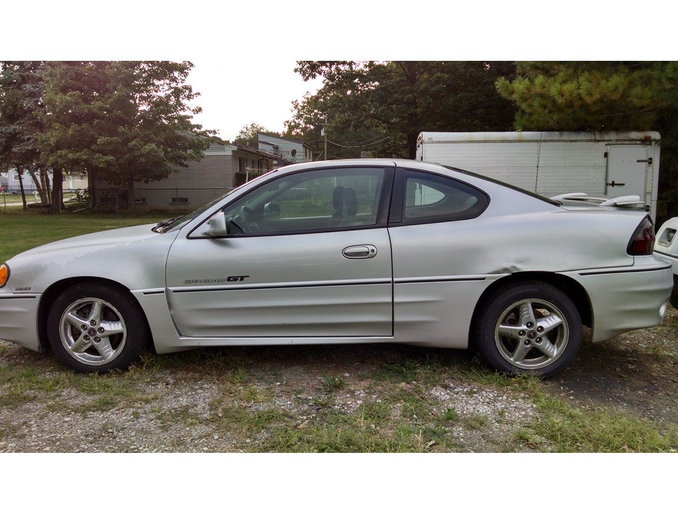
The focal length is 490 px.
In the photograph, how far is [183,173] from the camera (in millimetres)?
27894

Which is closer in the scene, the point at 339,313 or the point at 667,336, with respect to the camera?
the point at 339,313

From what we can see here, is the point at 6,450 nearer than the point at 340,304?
Yes

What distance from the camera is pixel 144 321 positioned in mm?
3692

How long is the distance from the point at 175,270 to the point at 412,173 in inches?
75.0

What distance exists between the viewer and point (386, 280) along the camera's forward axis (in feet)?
11.6

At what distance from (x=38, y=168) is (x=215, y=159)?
869 cm

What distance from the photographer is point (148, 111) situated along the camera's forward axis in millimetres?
20120

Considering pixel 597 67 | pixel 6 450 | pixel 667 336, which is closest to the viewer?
pixel 6 450

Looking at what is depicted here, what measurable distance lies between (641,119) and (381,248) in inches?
294

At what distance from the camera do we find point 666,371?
3893 millimetres

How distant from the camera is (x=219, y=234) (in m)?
3.58

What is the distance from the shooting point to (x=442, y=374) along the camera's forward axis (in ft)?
12.3

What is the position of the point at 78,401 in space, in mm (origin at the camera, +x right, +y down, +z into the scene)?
(-1795, 1009, 3386)

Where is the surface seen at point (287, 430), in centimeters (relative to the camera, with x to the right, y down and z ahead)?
(-31, 105, 295)

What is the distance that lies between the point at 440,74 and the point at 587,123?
409 inches

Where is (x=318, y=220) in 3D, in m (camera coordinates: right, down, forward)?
(-0.15, -0.26, 3.71)

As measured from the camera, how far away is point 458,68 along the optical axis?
1818 centimetres

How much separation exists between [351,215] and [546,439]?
1941 mm

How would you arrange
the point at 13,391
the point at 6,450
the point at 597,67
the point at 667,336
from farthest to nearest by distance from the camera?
the point at 597,67, the point at 667,336, the point at 13,391, the point at 6,450

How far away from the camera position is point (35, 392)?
3558 mm

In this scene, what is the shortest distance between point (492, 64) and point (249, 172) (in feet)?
57.3

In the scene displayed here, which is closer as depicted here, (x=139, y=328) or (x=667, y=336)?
(x=139, y=328)
